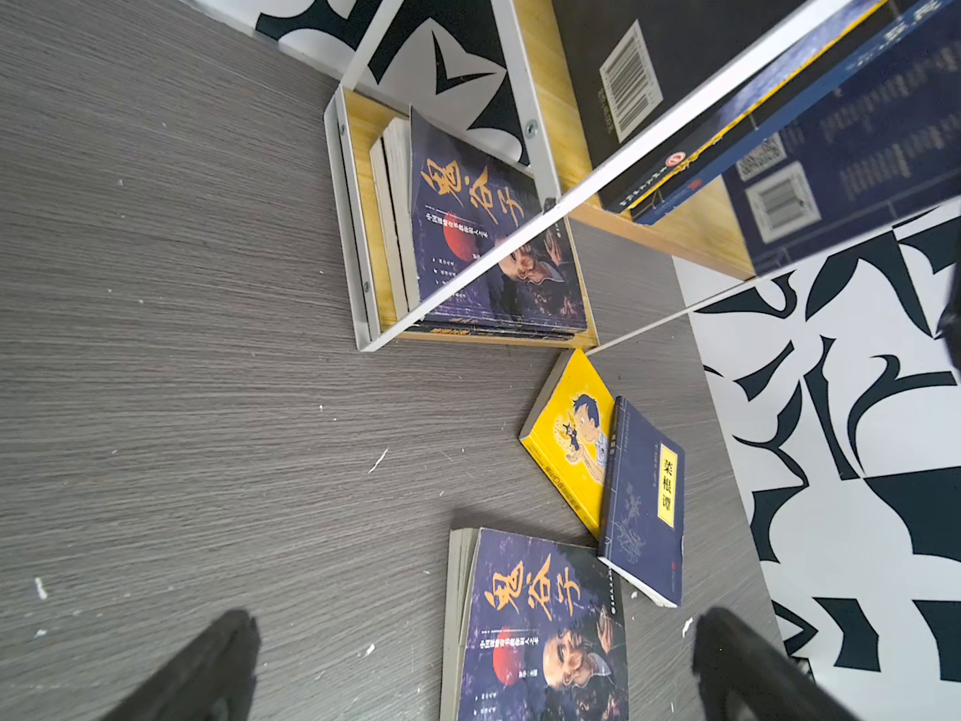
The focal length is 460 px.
Can you say whether the yellow cartoon book at (567, 427) must move left to come in line with the gripper, which is not moving? Reply YES or NO. -> YES.
Would reaching the navy calligraphy book at (471, 195) require the gripper fingertips to move farther than 200 mm in a straight line? Reply YES or NO. -> YES.
